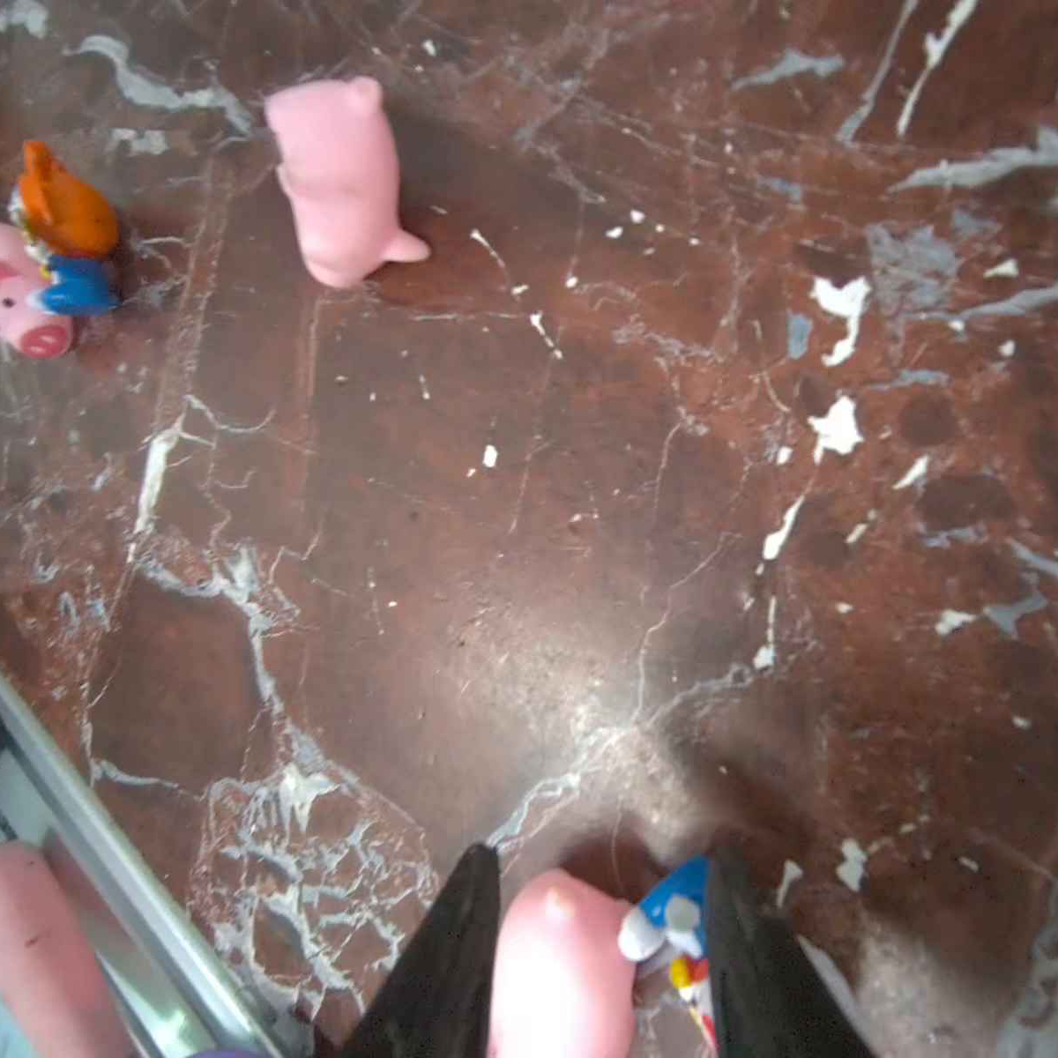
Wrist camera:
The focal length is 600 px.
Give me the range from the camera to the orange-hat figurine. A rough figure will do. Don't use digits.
eight inches
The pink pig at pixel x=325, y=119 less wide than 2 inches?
yep
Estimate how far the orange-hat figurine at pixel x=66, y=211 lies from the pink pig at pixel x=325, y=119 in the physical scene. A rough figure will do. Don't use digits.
five inches
